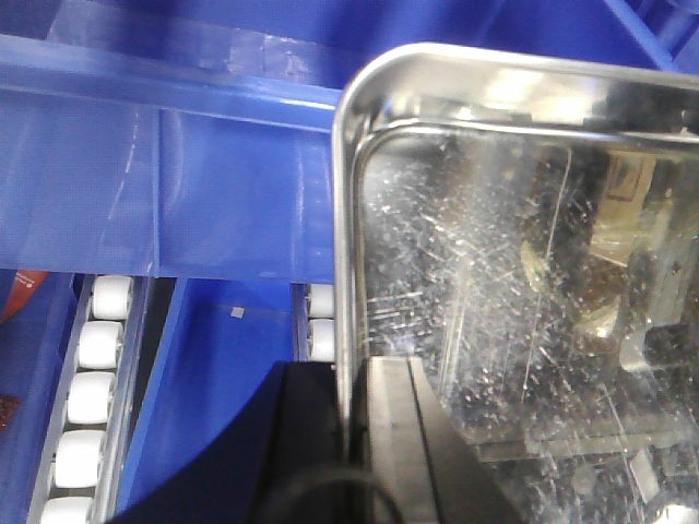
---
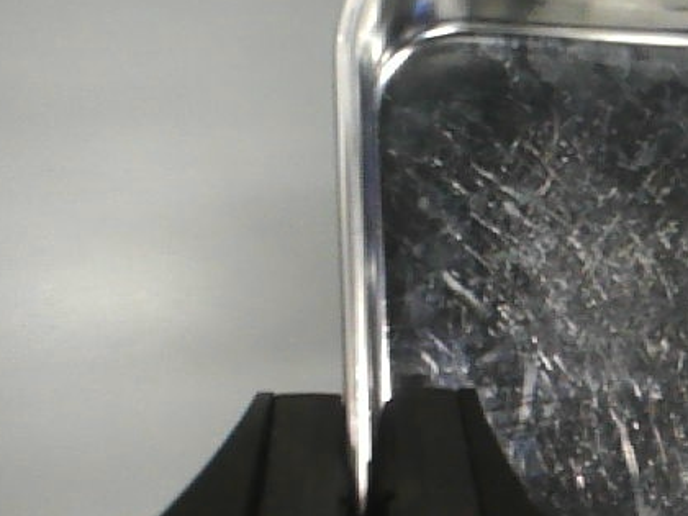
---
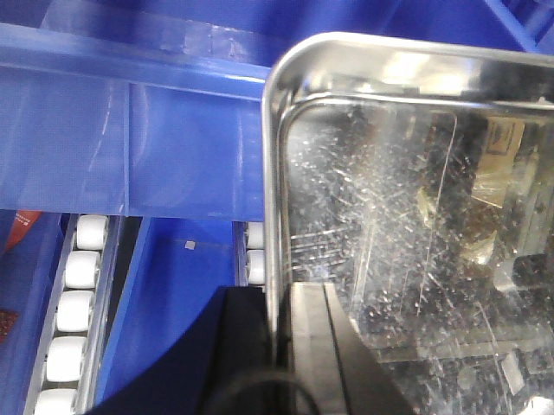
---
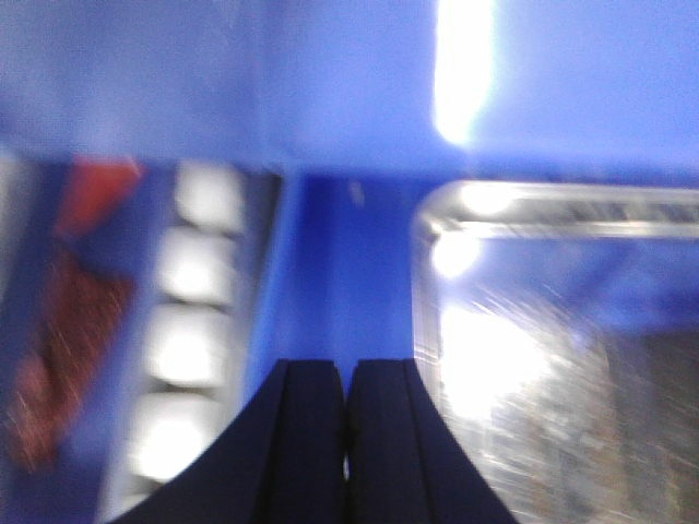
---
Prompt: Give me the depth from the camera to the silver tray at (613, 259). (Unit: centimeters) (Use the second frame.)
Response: 16.0 cm

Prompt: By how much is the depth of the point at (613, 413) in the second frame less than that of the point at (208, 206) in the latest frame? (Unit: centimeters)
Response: 10.7 cm

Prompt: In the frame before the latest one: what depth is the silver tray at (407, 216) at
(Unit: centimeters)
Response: 15.6 cm

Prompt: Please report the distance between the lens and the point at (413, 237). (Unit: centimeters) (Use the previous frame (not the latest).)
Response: 15.5 cm

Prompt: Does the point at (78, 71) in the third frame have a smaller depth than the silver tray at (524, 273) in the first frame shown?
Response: No

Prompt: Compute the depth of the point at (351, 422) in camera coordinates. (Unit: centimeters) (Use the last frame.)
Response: 8.9 cm

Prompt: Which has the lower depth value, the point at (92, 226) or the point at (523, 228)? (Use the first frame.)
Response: The point at (523, 228)

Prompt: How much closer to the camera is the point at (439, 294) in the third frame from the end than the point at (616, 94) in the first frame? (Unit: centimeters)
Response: 2.5 cm

